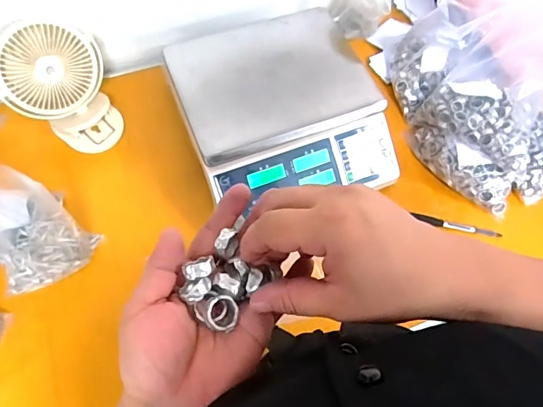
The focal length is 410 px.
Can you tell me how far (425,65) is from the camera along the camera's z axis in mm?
761

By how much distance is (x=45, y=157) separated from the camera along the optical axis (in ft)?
2.15

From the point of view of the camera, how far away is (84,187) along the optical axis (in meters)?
0.64

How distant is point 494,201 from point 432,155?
0.392ft

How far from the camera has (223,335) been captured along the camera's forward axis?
0.24 metres

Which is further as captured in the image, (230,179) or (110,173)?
(110,173)

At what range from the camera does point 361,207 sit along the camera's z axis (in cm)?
21.2

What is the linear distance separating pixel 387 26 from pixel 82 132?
601mm

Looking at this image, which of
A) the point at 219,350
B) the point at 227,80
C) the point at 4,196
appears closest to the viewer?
the point at 219,350

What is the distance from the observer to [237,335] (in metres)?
0.24

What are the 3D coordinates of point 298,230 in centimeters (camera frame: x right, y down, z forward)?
(1.4, 1.4, 21.2)

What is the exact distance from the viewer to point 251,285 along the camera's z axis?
0.25 metres

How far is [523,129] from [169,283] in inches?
23.18

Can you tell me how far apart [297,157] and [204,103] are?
154mm

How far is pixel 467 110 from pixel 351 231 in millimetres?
517

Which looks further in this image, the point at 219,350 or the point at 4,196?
the point at 4,196

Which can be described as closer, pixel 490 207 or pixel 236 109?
pixel 236 109

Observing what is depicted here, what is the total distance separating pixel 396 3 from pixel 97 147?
63.9cm

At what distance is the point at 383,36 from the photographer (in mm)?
800

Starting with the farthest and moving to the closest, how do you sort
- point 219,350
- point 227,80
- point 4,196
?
point 227,80
point 4,196
point 219,350

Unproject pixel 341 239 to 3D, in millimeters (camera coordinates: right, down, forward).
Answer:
(34, 18, 204)

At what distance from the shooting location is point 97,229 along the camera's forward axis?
2.026 feet

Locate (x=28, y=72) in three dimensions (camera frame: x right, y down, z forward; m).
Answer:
(-0.348, -0.187, 0.583)
